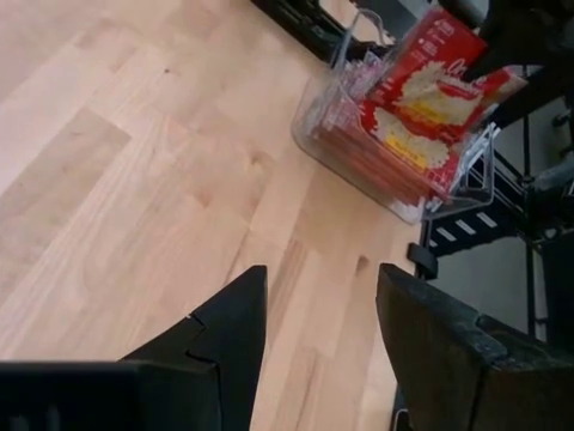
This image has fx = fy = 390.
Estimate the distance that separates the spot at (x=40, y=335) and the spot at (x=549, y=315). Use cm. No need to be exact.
240 cm.
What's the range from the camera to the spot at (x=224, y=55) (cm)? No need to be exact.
46 cm.
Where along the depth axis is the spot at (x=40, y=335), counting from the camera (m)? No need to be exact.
0.27 m.
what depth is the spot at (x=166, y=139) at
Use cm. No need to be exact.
38 cm.
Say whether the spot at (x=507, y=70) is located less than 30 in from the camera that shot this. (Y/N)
Y.
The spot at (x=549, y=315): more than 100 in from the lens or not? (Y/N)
N.
